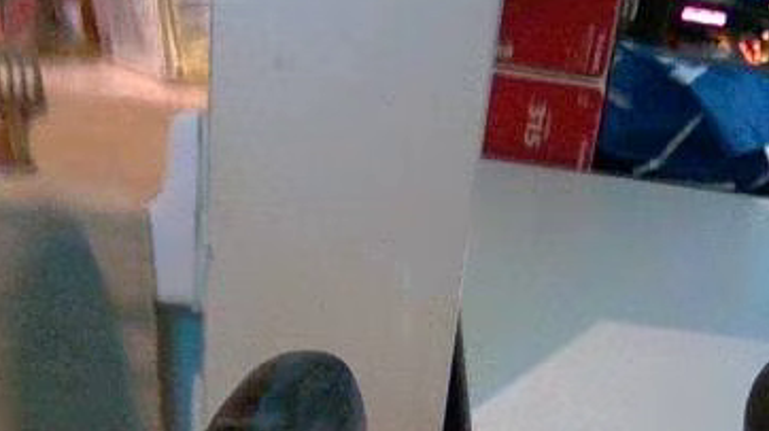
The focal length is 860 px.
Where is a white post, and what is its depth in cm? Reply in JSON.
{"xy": [362, 75], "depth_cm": 26.5}
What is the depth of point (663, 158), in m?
0.980
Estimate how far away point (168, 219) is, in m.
0.282
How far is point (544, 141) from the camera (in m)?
0.879
